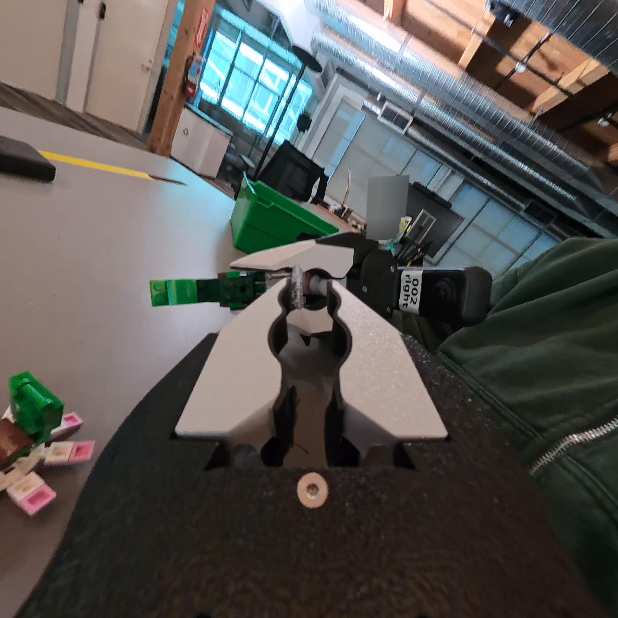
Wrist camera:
1. does the spot at pixel column 17, row 89 sit further than 1.6 m away from the lens
(yes/no)
yes
2. Tell me which of the spot at pixel column 321, row 332 and the spot at pixel column 210, row 133 is more distant from the lens.
the spot at pixel column 210, row 133
3. For the log: distance between the spot at pixel column 394, row 97 and the spot at pixel column 422, row 89?
~0.47 m
4. depth of the spot at pixel column 108, row 434
~0.14 m
5. Tell me the distance from the camera to the spot at pixel column 422, row 89.
~4.35 m
6. What's the depth to the spot at pixel column 559, row 468?
~0.16 m
7. camera to the spot at pixel column 394, row 97 distance pls
~4.62 m
